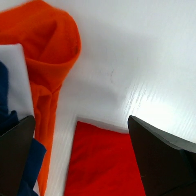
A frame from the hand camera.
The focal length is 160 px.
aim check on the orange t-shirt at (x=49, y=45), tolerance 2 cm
No.
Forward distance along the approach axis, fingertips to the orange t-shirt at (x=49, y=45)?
Approximately 0.047 m.
